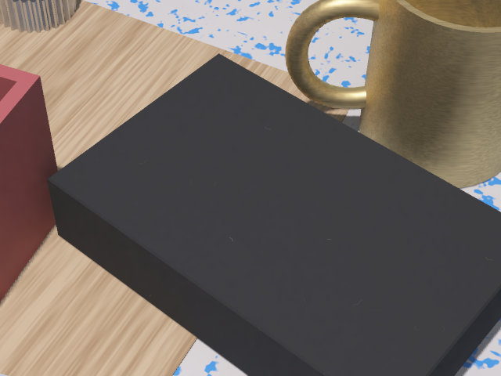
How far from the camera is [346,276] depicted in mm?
344

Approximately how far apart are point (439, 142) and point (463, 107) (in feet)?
0.072

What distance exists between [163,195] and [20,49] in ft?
0.514

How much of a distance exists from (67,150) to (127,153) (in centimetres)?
6.1

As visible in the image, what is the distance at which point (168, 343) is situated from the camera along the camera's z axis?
365mm

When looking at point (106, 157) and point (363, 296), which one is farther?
point (106, 157)

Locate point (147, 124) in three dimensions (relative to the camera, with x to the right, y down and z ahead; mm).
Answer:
(-42, -26, 395)

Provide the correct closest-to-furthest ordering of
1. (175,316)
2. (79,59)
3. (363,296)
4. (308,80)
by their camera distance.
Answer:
1. (363,296)
2. (175,316)
3. (308,80)
4. (79,59)

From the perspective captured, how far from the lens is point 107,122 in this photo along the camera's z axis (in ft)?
1.465

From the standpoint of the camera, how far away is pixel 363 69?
47.7cm

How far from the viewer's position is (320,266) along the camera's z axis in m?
0.347

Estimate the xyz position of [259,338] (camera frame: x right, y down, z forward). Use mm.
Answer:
(3, 52, 333)

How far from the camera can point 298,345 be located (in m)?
0.324

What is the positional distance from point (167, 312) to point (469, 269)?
4.56 inches

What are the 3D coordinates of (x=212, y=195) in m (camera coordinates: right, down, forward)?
(-0.015, 0.003, 0.369)

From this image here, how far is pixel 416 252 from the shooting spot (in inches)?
13.86

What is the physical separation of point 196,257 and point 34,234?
7.9 cm

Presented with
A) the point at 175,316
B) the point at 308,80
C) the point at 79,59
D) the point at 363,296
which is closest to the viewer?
the point at 363,296

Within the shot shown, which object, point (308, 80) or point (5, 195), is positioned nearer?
point (5, 195)

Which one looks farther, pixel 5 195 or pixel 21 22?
pixel 21 22

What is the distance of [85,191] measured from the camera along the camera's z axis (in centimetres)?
36.9

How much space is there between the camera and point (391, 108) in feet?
1.327

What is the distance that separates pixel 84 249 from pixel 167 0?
6.96 inches
